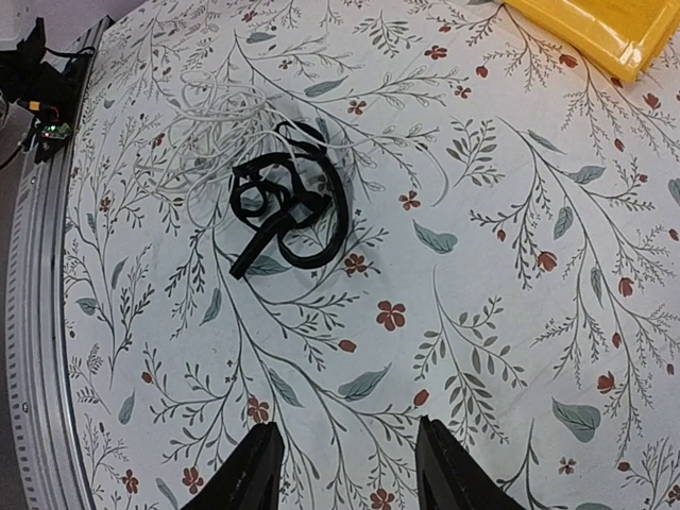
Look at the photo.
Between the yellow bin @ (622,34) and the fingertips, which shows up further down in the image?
The fingertips.
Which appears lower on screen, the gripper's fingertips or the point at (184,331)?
The gripper's fingertips.
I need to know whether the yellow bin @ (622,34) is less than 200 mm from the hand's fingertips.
Nope.
